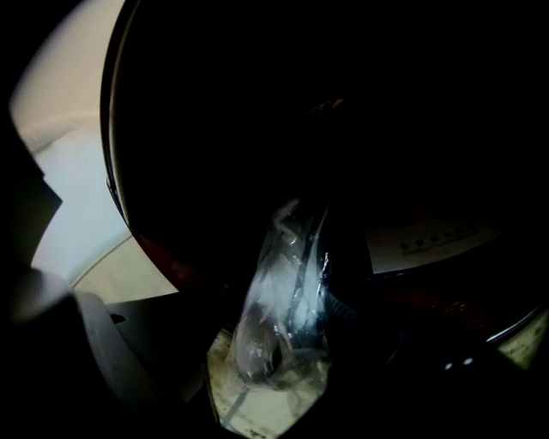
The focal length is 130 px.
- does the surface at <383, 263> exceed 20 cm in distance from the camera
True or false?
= False.
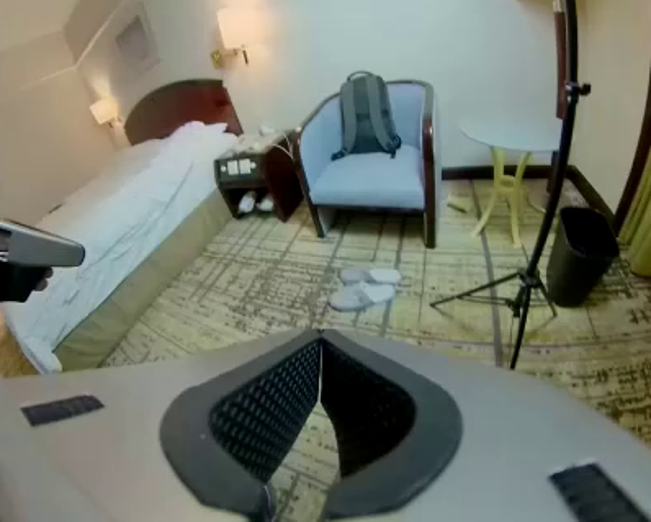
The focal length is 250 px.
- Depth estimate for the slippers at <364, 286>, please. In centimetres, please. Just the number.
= 113
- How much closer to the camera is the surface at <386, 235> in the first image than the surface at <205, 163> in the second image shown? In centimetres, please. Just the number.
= 147
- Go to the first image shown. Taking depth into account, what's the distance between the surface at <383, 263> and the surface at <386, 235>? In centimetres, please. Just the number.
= 4
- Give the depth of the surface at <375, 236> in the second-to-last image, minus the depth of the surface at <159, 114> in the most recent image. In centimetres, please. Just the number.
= -185
